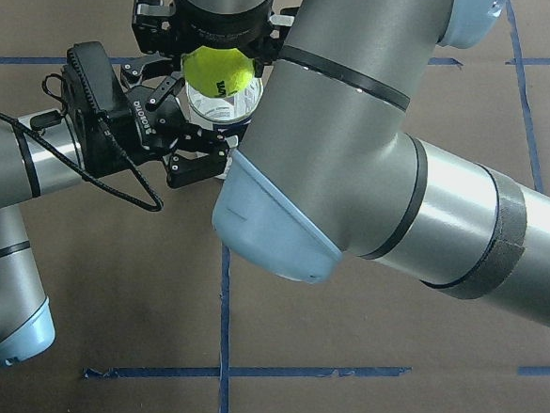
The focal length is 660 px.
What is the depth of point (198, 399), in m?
0.745
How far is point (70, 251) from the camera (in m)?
0.802
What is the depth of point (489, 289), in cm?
37.2
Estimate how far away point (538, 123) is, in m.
0.866
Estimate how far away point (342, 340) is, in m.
0.769
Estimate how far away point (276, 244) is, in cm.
33.0
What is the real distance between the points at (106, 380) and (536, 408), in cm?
48.9
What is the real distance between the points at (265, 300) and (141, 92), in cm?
30.1
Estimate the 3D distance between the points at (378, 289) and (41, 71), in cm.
52.0
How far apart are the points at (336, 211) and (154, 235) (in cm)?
51.2
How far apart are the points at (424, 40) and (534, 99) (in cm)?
62.9
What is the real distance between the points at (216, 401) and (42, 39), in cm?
52.4
